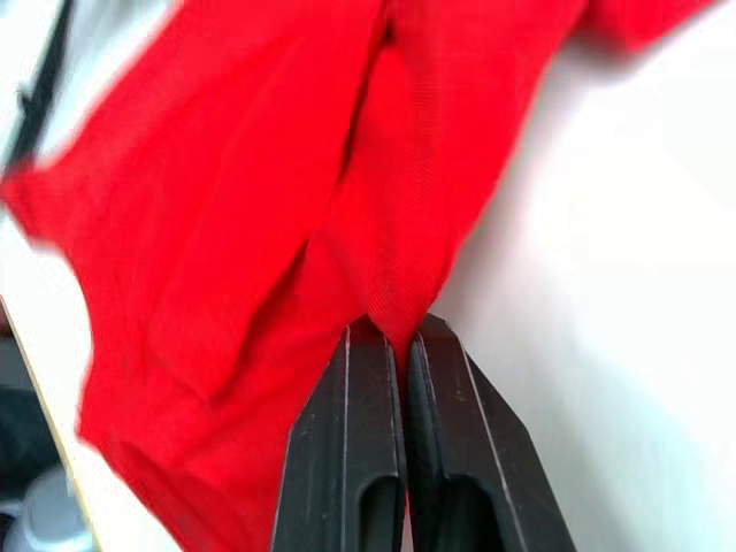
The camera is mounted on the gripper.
Along the viewing direction, how far away is the fabric @ x=398, y=282 (mm)? A rough figure will do. 79
I need to know which is nearer the camera, the spot at x=621, y=500 or the spot at x=265, y=343. spot at x=621, y=500
Give me the depth of the spot at x=122, y=245. I need it in mm. A rough figure will do. 162
Give the 3D distance separating the spot at x=330, y=188 and the spot at x=317, y=340. I need it in mm. A rough figure will do. 39
